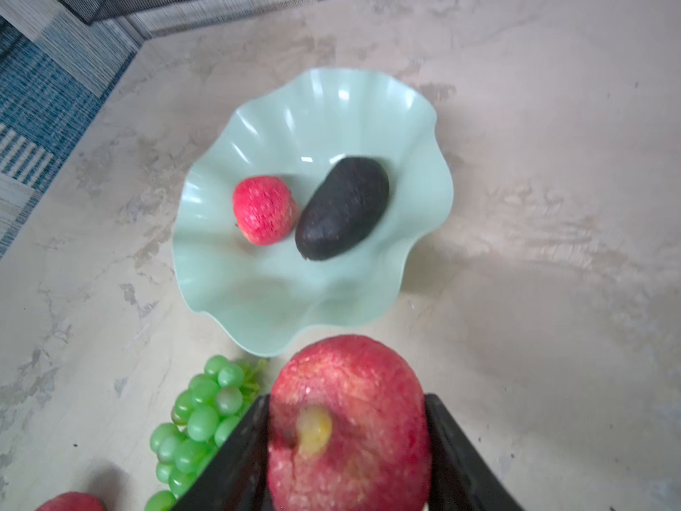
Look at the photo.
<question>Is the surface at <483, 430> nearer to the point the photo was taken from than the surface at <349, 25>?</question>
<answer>yes</answer>
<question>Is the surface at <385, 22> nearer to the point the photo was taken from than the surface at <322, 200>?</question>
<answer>no</answer>
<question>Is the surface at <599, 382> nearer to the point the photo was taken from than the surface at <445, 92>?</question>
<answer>yes</answer>
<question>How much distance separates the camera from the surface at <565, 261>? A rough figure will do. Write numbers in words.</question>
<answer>twenty centimetres</answer>
